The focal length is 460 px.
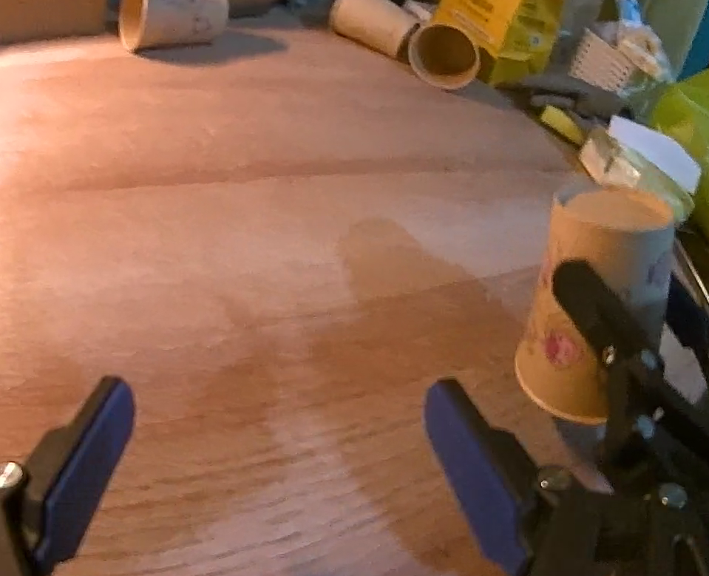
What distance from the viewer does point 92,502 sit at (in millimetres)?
77

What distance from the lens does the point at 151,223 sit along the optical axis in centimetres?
21.2

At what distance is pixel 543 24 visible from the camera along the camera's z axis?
0.464m

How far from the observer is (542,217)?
0.345 meters

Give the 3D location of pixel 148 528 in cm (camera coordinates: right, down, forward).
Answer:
(-6.7, 8.4, 12.8)

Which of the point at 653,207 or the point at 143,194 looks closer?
the point at 653,207

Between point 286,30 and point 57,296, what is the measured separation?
402mm

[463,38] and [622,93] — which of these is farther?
[622,93]

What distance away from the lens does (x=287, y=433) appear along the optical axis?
0.561 feet

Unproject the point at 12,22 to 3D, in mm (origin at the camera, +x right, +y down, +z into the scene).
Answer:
(-295, -241, 267)

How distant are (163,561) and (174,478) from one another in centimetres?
3.2

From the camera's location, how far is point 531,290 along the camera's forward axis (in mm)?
281

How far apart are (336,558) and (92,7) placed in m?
0.451

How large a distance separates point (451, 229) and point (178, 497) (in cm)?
22.5

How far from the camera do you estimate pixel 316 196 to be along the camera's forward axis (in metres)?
0.268

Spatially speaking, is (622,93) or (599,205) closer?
(599,205)

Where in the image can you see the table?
[129,233]

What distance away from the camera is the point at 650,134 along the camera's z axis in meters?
0.383
